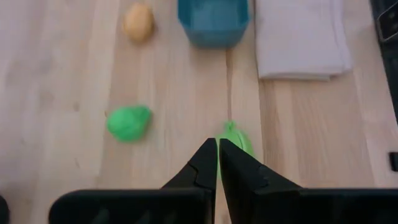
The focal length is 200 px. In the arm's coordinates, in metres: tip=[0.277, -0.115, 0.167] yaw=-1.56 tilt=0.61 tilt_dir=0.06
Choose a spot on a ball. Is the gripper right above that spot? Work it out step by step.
Ball: pixel (129, 121)
Where the gripper would land: (212, 160)
Offset right in the image ≈ -0.108 m
Offset up in the image ≈ 0.047 m
Image right, in the arm's axes = (cos(yaw), sin(yaw)) = (cos(-1.56), sin(-1.56)) = (0.011, -1.000)
Image up, in the arm's axes = (-sin(yaw), cos(yaw)) = (1.000, 0.011)
Move = offset right × image right + offset up × image up = -0.108 × (0.011, -1.000) + 0.047 × (1.000, 0.011) = (0.046, 0.109) m
Goal = tip + move = (0.277, -0.115) + (0.046, 0.109) = (0.323, -0.006) m
Distance to move = √(0.046² + 0.109²) = 0.118 m
Lined up (within 0.02 m)? 0.118 ≥ 0.02, so no
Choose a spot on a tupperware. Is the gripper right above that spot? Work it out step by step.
Tupperware: pixel (213, 21)
Where the gripper would land: (212, 160)
Offset right in the image ≈ 0.004 m
Offset up in the image ≈ 0.217 m
Image right, in the arm's axes = (cos(yaw), sin(yaw)) = (cos(-1.56), sin(-1.56)) = (0.011, -1.000)
Image up, in the arm's axes = (-sin(yaw), cos(yaw)) = (1.000, 0.011)
Move = offset right × image right + offset up × image up = 0.004 × (0.011, -1.000) + 0.217 × (1.000, 0.011) = (0.217, -0.002) m
Goal = tip + move = (0.277, -0.115) + (0.217, -0.002) = (0.494, -0.117) m
Distance to move = √(0.217² + (-0.002)²) = 0.217 m
Lined up (within 0.02 m)? 0.217 ≥ 0.02, so no
